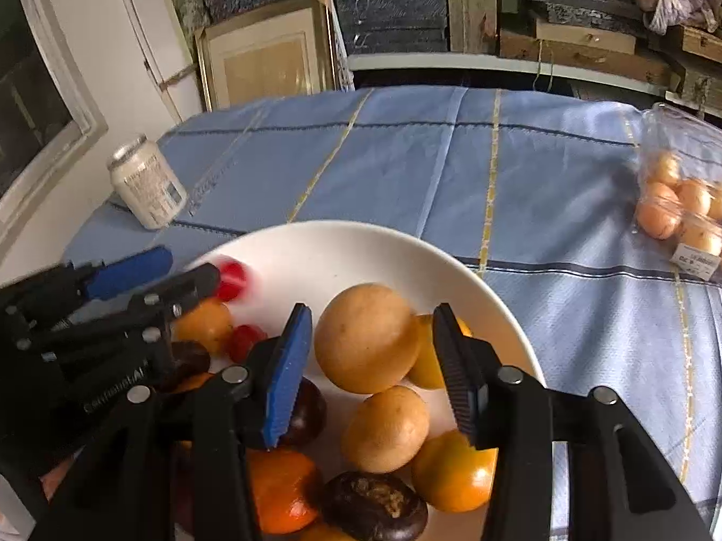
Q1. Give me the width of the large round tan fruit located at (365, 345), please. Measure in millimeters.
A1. 42 millimeters.

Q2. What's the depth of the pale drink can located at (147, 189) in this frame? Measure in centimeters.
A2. 27.3 centimeters.

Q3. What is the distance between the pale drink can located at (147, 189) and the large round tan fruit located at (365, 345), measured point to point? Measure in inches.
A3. 11.1 inches.

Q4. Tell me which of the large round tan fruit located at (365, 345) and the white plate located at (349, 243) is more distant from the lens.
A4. The white plate.

